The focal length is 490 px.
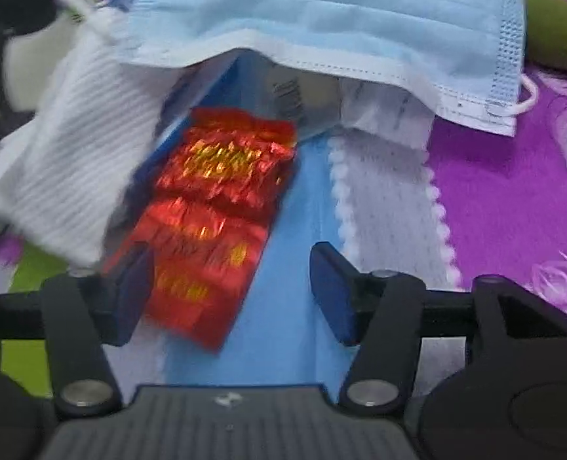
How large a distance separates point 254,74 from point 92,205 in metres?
0.099

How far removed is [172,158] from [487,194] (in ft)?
0.439

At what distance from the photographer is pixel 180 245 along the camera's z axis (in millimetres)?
195

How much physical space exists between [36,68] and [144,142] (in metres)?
0.078

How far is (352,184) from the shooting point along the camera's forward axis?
19.5 cm

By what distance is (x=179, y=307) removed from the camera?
0.579 feet

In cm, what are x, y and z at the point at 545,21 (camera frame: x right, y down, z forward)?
(11.9, -8.5, 17.9)

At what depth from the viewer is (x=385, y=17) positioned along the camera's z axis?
0.605 feet

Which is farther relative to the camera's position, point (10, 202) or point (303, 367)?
point (10, 202)

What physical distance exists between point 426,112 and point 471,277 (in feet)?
0.214

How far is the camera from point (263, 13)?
0.190m

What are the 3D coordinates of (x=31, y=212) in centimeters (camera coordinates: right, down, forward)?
(-10.6, -0.4, 18.8)

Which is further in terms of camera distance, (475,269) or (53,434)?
(475,269)

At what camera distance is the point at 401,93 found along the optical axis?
0.587ft

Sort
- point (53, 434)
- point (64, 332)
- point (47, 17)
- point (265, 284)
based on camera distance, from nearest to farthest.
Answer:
point (53, 434) → point (64, 332) → point (265, 284) → point (47, 17)

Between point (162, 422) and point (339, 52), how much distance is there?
6.38 inches

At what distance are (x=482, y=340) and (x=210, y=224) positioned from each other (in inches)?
5.48

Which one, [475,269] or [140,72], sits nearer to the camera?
[475,269]

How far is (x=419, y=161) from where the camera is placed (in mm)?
194

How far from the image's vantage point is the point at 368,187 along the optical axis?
0.631ft

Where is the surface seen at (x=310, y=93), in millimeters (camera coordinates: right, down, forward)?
(12, -59, 207)

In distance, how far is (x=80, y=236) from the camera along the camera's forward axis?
0.190 m

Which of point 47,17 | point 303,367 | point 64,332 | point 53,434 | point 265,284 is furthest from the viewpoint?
point 47,17
